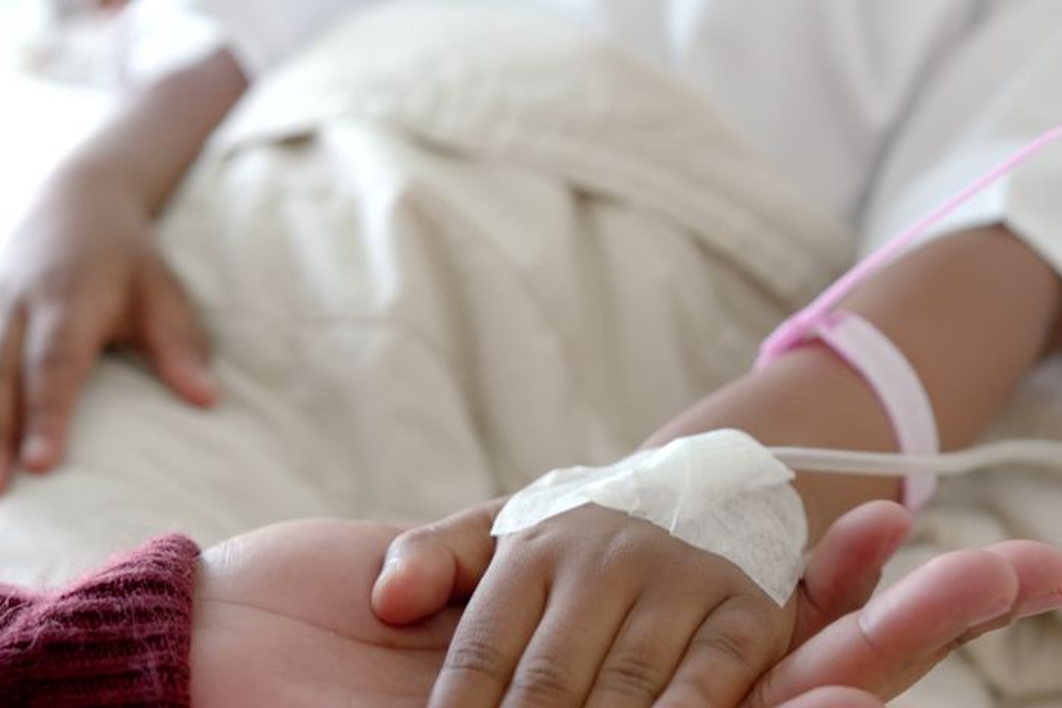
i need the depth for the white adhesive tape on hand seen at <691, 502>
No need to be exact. 43 centimeters.
